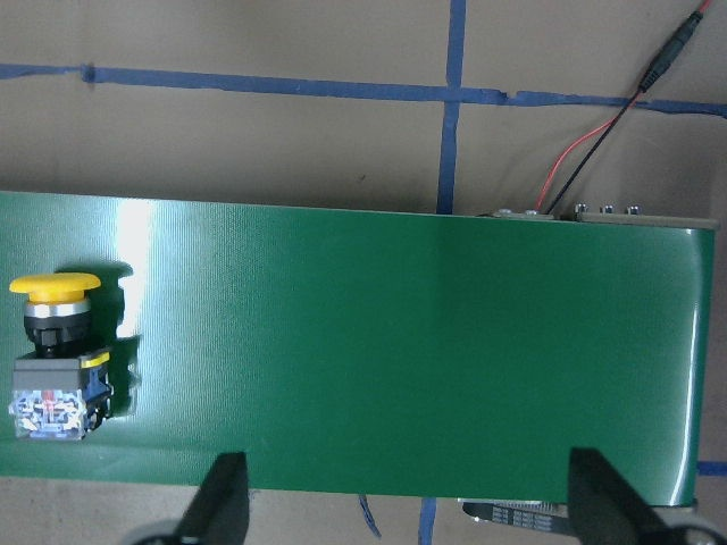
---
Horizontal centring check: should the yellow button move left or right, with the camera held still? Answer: right
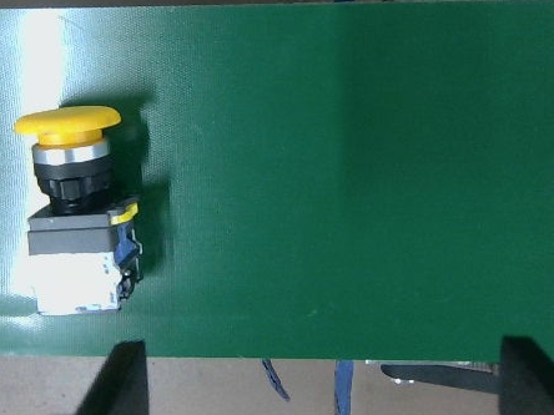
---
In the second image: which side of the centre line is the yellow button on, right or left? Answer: left
